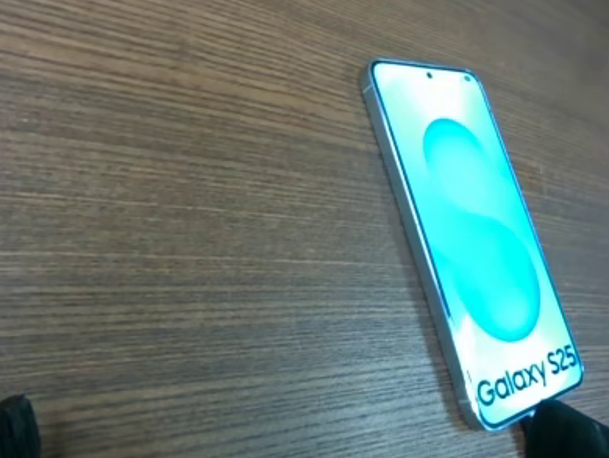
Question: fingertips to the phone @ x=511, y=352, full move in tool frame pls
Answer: right by 84 mm, then down by 48 mm, then forward by 83 mm

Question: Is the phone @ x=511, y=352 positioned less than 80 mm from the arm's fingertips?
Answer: no

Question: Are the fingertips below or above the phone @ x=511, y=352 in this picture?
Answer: below

